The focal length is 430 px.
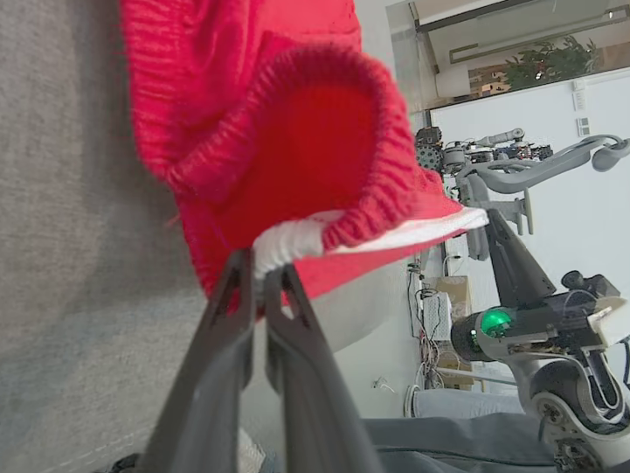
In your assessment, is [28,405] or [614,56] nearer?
[28,405]

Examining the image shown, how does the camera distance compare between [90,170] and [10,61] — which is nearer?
[10,61]

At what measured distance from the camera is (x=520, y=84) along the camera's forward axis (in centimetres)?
378.2

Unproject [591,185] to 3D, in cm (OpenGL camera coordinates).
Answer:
(195.4, 36.1, -333.6)

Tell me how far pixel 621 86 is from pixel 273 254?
4060 mm

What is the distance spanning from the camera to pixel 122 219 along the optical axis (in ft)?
0.39

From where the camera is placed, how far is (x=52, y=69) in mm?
94

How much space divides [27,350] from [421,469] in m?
0.67

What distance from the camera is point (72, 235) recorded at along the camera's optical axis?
0.10 metres

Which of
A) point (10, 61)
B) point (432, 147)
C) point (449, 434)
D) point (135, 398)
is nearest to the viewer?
point (10, 61)

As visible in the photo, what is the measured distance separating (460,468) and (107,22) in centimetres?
71.6

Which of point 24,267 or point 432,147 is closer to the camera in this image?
point 24,267

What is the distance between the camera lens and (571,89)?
3.46m

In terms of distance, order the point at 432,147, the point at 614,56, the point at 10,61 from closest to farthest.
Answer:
1. the point at 10,61
2. the point at 432,147
3. the point at 614,56

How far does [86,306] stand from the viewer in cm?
10.9

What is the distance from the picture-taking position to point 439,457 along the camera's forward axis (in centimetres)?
67.3

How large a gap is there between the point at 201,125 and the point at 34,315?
69mm

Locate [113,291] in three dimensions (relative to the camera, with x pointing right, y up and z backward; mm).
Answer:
(-59, -16, -117)

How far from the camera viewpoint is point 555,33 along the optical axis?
3730mm

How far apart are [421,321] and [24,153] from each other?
8.593 ft

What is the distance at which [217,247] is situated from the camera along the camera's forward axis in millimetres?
124

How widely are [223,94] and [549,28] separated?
14.494 ft

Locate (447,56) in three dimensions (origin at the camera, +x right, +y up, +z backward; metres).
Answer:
(1.165, 1.603, -4.010)
